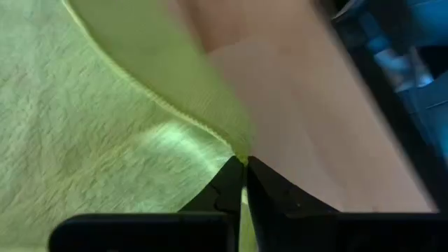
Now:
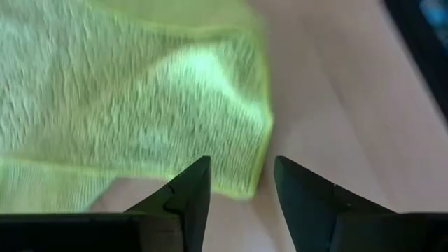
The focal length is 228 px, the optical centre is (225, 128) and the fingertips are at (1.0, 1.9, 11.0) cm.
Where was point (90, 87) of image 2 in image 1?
[71, 156]
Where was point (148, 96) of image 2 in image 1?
[136, 167]
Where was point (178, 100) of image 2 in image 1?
[167, 172]
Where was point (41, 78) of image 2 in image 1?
[15, 143]
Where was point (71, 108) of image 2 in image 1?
[47, 178]
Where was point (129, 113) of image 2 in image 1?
[115, 186]
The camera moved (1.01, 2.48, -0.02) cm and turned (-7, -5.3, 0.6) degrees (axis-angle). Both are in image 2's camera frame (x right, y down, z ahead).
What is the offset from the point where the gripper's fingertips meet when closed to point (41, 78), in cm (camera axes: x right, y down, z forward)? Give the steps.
In image 1: (15, 143)
Lens distortion: small
Corrected for the turn = (15, 143) rotated by (7, 5.3, -0.6) degrees = (51, 117)
Parallax in y = 117 - 78 = 39 px
Pixels from centre = 117 - 128 = -11 px
Depth = (focal length * move down - pixels from centre * move ahead) / parallax = (228 * 2.48 - (-11) * (-0.02)) / 39 = (565.44 - 0.22) / 39 = 565.22 / 39 = 14.5 cm
Right of the camera ≈ -11.9 cm
Down from the camera ≈ -3.2 cm
Offset = (right, down, depth) - fingertips = (-11.9, -3.2, 14.5) - (1.0, 1.9, 11.0) = (-12.9, -5.1, 3.5) cm
If I closed now, would that point be between the fingertips? no
